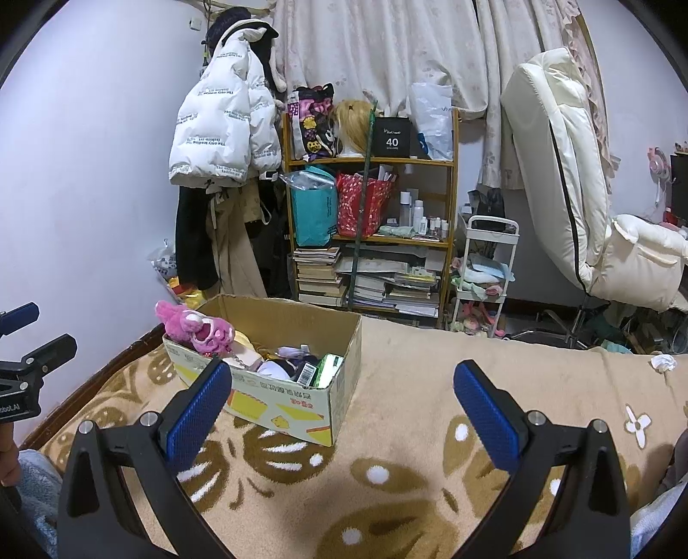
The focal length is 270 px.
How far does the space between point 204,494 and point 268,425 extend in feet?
0.43

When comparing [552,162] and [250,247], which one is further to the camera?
[250,247]

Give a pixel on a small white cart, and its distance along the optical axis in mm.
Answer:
[485,275], 874 mm

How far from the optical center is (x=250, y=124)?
793mm

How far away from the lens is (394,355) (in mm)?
441

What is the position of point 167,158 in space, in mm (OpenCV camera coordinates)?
(-851, -616, 978)

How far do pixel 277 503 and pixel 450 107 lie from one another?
1.19 m

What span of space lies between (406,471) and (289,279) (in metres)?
1.10

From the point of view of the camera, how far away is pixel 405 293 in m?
1.16

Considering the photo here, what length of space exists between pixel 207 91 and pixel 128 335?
1.10 metres

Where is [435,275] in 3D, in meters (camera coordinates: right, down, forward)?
(0.404, -0.041, 1.107)

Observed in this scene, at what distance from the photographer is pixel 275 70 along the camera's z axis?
0.90 metres

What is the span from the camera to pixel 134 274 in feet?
3.08

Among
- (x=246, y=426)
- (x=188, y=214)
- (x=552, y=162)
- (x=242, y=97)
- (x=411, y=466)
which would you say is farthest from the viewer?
(x=188, y=214)

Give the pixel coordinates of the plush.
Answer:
(195, 328)

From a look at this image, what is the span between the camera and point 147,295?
102.1 cm

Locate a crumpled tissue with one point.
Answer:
(661, 362)

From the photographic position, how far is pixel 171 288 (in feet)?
3.40

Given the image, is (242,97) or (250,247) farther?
(250,247)

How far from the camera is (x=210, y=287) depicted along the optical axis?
3.564 feet

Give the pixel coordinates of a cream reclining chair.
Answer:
[572,185]
